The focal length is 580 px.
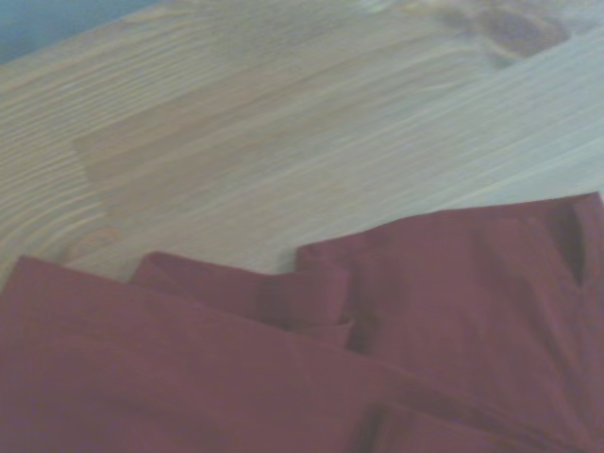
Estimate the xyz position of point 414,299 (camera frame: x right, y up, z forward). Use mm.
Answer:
(42, -26, 213)

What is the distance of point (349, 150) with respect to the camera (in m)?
0.230

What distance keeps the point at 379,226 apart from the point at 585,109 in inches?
3.85

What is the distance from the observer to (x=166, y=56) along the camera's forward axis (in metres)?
0.240

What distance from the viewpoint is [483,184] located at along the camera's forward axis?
226 mm

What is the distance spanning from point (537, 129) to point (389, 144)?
59mm

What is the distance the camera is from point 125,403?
0.660 feet

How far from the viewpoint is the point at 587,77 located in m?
0.239

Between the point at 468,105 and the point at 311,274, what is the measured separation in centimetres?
9.5

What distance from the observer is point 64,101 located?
23.4cm

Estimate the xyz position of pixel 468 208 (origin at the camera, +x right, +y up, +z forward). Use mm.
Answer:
(65, 8, 224)

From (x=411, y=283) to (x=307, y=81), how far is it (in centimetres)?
9.2

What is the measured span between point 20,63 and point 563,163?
0.221 m

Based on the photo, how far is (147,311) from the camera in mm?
210

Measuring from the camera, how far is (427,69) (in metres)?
0.240

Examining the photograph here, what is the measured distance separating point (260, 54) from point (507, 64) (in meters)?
0.101

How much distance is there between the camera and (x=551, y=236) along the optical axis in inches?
8.70

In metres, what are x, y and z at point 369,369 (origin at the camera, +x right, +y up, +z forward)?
(0.024, -0.049, 0.204)
